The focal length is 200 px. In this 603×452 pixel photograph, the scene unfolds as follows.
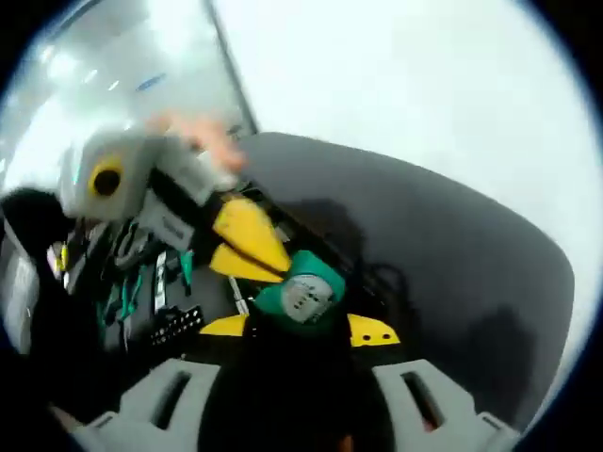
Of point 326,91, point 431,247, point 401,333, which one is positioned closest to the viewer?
point 401,333

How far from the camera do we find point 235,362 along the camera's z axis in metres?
0.061

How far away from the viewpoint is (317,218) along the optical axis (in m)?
0.236

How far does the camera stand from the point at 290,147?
0.534 metres

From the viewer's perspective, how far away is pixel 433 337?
97 millimetres

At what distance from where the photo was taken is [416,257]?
0.512ft

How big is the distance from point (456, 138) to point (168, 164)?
353 mm

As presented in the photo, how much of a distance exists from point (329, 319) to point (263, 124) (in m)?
0.990

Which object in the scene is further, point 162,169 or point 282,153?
point 282,153

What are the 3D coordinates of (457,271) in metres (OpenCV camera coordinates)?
(0.138, 0.041, 0.130)

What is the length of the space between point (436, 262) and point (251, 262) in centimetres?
15.6

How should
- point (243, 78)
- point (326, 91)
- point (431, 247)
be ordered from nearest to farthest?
point (431, 247), point (326, 91), point (243, 78)

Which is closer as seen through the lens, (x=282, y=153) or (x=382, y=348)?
(x=382, y=348)

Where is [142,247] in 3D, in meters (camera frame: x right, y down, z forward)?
(-0.280, 0.039, 0.273)

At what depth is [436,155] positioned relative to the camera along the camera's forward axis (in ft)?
0.848

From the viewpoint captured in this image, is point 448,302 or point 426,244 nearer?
point 448,302

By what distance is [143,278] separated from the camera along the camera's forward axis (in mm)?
208

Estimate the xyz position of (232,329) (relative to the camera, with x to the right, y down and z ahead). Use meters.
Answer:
(-0.033, 0.052, 0.085)

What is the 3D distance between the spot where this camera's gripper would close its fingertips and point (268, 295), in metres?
0.034

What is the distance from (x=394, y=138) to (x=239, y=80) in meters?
0.894

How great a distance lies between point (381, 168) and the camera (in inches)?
12.36

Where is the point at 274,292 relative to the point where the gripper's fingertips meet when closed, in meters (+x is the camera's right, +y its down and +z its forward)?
(-0.028, -0.009, 0.004)

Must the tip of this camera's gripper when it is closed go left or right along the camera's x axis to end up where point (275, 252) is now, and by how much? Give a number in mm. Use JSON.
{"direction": "left", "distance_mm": 27}

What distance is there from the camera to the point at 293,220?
0.230 m

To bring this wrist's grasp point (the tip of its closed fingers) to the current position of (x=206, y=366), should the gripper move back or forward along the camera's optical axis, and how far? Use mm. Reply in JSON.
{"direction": "back", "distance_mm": 77}

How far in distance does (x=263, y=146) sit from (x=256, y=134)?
35.8 centimetres

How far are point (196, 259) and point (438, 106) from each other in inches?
15.62
